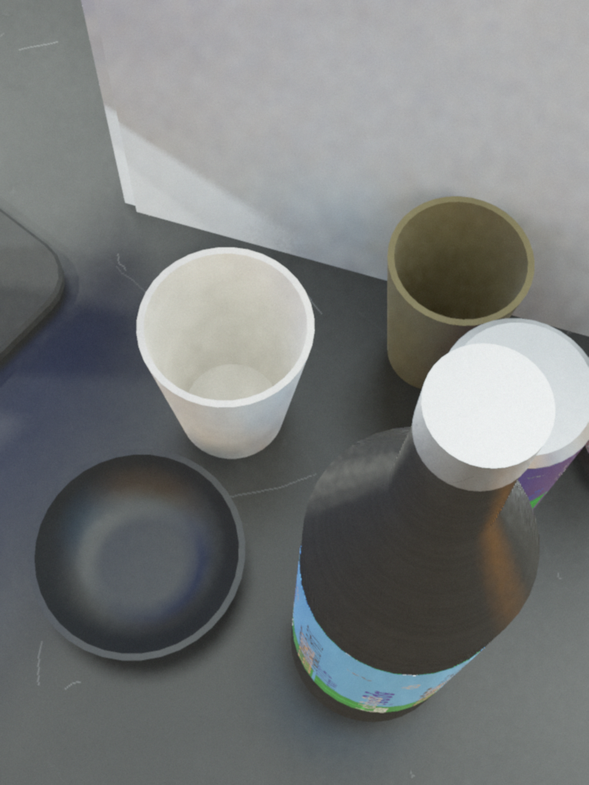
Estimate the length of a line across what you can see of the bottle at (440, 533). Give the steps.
True size ≈ 7.4 cm
Endpoints: (304, 518), (538, 545)
Size in pixels = √((538 - 304)² + (545 - 518)²) = 236 px
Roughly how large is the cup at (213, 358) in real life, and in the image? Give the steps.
True size ≈ 7.5 cm
Endpoints: (160, 389), (310, 303)
Size in pixels = √((310 - 160)² + (389 - 303)²) = 173 px
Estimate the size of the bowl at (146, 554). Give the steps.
True size ≈ 10.0 cm
Endpoints: (28, 554), (245, 554)
Size in pixels = 245 - 28 = 217 px
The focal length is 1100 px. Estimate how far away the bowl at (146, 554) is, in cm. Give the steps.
Depth = focal length · true size / size in pixels = 1100 · 10.0 / 217 = 50.7 cm
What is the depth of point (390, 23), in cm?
42.0
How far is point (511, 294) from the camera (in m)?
0.513
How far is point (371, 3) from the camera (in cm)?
41.3
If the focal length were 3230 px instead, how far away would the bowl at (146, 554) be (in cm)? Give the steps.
Depth = focal length · true size / size in pixels = 3230 · 10.0 / 217 = 148.8 cm
